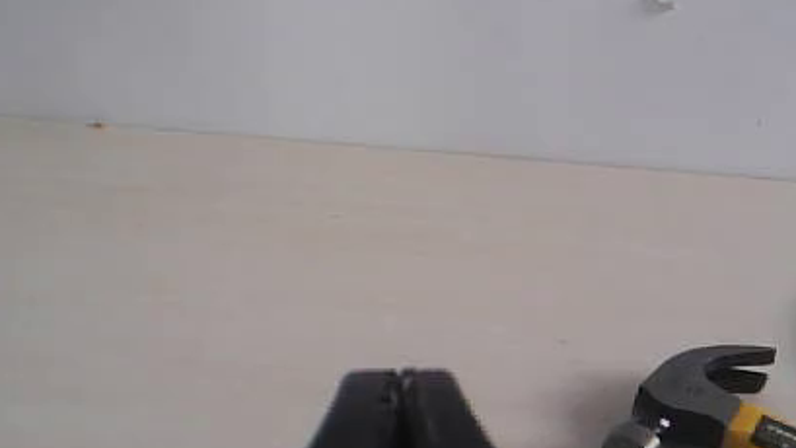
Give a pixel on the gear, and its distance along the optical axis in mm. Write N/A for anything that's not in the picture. N/A
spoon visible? No
